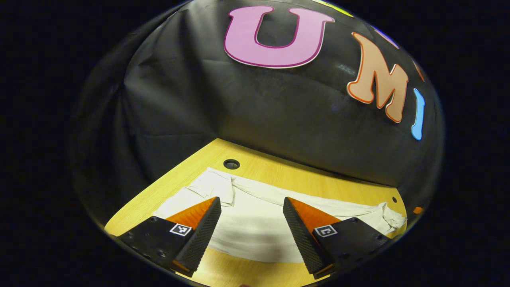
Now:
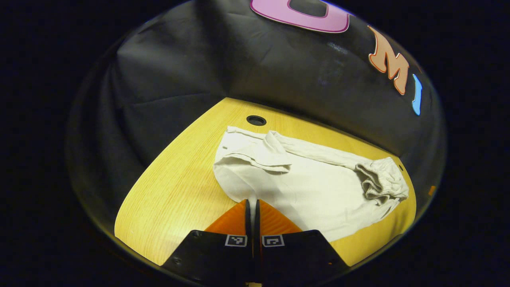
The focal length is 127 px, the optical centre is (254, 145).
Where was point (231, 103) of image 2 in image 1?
[219, 145]
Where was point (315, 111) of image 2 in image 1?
[291, 154]
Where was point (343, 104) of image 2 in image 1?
[321, 146]
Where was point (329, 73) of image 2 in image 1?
[301, 116]
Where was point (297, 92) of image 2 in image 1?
[271, 137]
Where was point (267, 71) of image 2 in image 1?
[243, 118]
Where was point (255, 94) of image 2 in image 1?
[237, 138]
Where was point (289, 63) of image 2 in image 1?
[261, 110]
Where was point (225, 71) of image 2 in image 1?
[213, 117]
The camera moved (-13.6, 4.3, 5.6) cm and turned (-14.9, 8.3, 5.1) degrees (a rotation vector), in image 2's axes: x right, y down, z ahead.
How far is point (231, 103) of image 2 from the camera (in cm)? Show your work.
In image 1: (219, 145)
Lens distortion: too large to triangulate
Depth ≈ 37.9 cm
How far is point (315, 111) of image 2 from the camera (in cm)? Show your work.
In image 1: (291, 154)
Lens distortion: too large to triangulate
Depth ≈ 36.4 cm
